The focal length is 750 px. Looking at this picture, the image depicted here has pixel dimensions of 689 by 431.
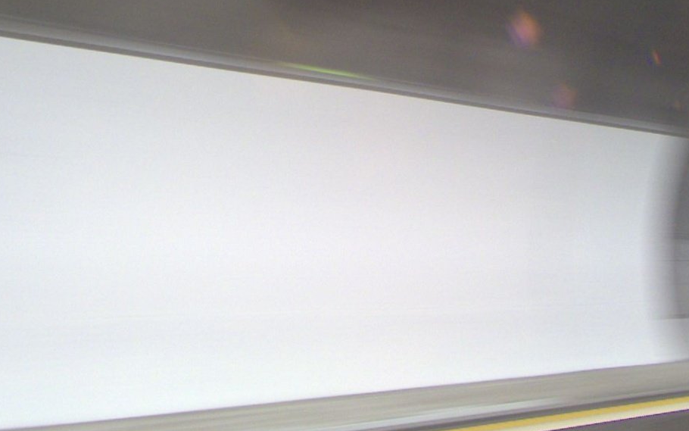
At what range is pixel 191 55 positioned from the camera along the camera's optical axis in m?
6.62

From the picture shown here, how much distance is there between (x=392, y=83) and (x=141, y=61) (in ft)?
8.81

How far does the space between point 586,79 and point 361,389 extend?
15.2 feet

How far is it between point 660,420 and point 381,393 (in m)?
2.52

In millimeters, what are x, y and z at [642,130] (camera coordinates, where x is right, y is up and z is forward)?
(3902, 1066, 10294)

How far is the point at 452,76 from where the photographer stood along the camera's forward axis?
8.22m

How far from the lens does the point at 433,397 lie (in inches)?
286

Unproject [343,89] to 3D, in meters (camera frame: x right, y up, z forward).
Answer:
(-0.02, 1.21, 7.56)

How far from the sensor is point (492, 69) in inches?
336

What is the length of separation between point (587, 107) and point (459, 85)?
212cm

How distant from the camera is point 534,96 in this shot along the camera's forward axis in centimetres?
901

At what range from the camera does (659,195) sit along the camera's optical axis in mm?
10900

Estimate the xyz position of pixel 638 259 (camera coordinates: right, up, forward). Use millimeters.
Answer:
(4033, -599, 10693)

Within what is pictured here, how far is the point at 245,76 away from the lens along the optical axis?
22.5 feet

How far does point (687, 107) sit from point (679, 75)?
26.0 inches

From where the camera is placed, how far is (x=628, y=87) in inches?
387

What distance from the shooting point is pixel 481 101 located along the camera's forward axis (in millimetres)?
8621
